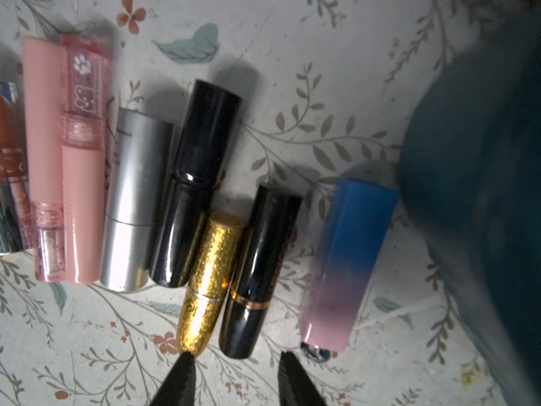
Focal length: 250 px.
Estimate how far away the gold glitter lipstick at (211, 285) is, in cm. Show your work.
True size ≈ 1.8 cm
Edge pixels: (189, 278), (226, 290)
Size in pixels = √((226 - 189)² + (290 - 278)²) = 39 px
Depth = focal length · true size / size in pixels = 250 · 1.8 / 39 = 11.5 cm
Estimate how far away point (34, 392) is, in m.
0.174
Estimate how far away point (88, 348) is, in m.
0.158
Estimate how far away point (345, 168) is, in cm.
11.1
